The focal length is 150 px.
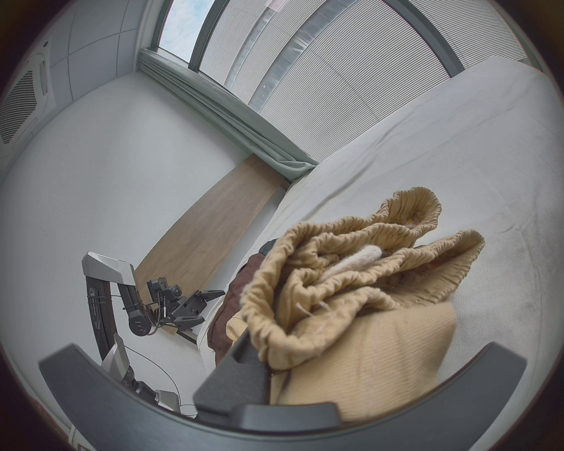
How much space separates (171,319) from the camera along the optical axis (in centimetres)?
24.7

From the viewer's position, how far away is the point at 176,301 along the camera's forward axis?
283 mm

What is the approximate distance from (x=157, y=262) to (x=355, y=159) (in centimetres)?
118.3

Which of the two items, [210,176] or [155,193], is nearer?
[155,193]

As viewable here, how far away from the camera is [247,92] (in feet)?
3.344

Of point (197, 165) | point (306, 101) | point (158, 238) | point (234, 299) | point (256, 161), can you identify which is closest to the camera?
point (234, 299)

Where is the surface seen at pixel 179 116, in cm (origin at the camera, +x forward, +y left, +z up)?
(106.4, 95.3, 102.5)

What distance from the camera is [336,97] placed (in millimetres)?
818

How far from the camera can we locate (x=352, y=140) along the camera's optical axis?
38.21 inches

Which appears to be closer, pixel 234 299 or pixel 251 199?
pixel 234 299

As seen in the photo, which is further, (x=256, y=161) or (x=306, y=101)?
(x=256, y=161)

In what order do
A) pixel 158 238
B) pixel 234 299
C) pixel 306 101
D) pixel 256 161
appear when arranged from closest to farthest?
pixel 234 299 → pixel 158 238 → pixel 306 101 → pixel 256 161

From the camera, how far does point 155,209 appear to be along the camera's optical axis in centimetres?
80.5

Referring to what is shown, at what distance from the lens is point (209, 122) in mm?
1209

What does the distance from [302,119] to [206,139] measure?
84.0cm

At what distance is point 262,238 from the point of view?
36.14 inches

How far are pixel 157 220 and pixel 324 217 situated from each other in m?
0.974

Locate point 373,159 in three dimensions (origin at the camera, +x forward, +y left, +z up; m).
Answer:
(0.497, -0.352, 0.255)

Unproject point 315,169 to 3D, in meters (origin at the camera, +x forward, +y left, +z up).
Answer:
(1.136, -0.267, 0.446)

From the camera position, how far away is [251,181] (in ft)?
4.012

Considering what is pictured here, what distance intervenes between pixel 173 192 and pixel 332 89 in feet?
4.259

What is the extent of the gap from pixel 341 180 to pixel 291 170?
2.299 feet

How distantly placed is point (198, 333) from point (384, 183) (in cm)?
107.7
